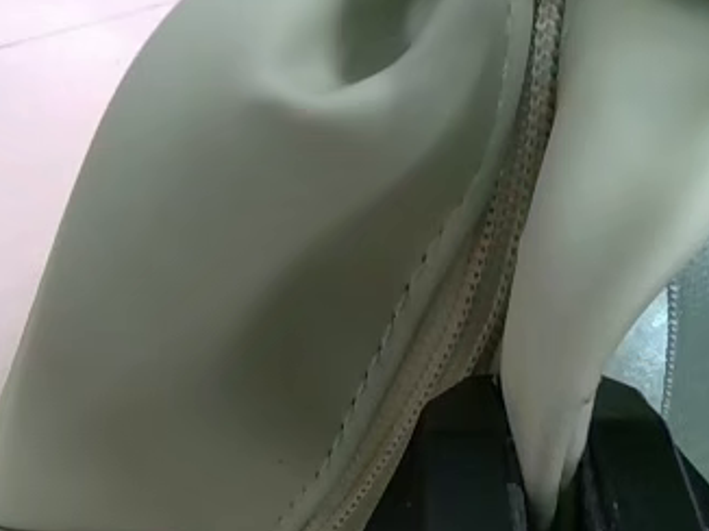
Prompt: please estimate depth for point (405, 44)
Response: 4.1 in

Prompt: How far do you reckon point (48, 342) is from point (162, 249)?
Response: 0.8 in

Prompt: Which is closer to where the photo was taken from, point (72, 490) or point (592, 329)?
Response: point (592, 329)

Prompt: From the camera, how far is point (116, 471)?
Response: 4.3 in

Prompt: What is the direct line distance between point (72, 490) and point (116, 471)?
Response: 0.3 in

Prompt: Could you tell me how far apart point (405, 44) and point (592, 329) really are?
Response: 1.8 in

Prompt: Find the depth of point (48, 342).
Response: 4.2 in

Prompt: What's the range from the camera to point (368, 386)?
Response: 3.8 in

